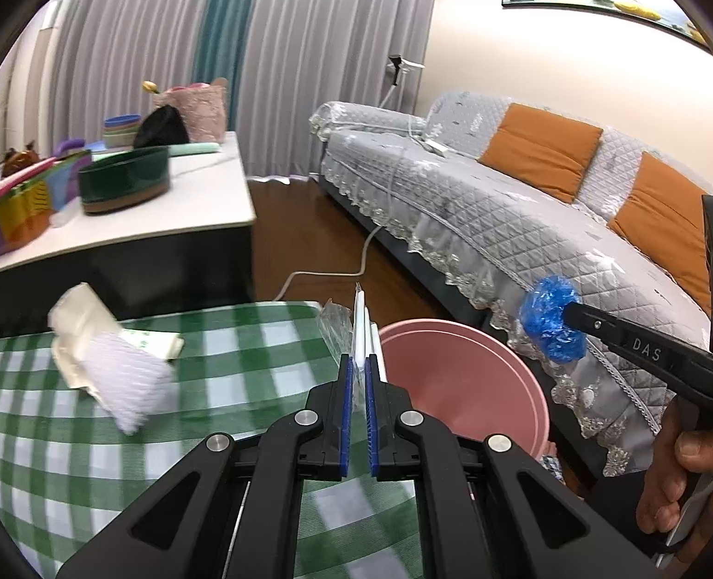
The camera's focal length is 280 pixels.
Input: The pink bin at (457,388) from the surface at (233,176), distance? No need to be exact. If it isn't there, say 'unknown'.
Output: Approximately 48cm.
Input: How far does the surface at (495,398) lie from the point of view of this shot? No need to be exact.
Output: Approximately 36cm.
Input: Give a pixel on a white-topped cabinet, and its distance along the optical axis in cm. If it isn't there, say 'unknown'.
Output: (198,199), 28cm
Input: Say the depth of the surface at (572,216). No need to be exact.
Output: Approximately 62cm.
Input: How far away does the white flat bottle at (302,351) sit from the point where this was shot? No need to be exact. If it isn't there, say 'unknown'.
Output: unknown
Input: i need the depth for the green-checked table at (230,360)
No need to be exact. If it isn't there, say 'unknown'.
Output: Approximately 23cm.
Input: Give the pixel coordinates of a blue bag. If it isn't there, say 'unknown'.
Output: (544,323)
